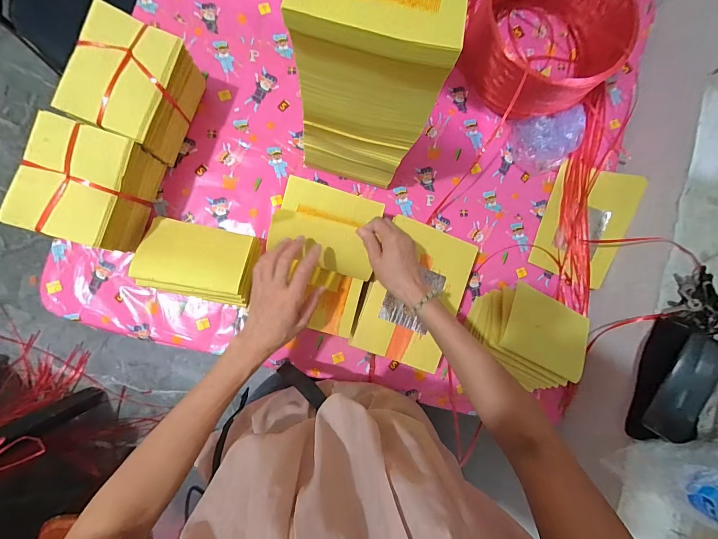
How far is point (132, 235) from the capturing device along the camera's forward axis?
1.774 feet

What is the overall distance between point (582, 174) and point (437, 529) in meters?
0.71

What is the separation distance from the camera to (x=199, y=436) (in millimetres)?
366

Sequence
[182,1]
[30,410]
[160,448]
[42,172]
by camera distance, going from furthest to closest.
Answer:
[30,410] > [182,1] > [42,172] > [160,448]

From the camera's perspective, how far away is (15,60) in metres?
1.22

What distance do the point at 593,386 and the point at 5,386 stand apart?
177.4 cm

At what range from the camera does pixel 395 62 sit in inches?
13.11

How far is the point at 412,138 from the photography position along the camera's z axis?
1.505 ft

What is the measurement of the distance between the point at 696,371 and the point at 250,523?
0.70 metres

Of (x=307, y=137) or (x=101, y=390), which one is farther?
(x=101, y=390)

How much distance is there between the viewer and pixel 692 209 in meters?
0.57

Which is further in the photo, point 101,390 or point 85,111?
point 101,390

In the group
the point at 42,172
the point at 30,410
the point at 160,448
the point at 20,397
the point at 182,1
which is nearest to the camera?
the point at 160,448

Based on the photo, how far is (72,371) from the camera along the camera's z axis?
4.004 ft

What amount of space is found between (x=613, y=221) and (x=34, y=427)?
5.358ft

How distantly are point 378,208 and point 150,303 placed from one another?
0.42m

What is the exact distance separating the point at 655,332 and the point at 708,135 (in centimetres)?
35.9

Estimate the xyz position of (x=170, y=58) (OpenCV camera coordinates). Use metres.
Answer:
(-0.266, -0.299, 0.473)

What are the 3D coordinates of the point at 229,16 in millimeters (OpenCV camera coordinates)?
(-236, -464, 611)

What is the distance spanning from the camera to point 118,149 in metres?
0.46

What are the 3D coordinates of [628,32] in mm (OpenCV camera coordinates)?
(472, -416, 581)

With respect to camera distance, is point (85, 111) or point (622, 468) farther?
point (622, 468)

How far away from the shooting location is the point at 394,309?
559mm
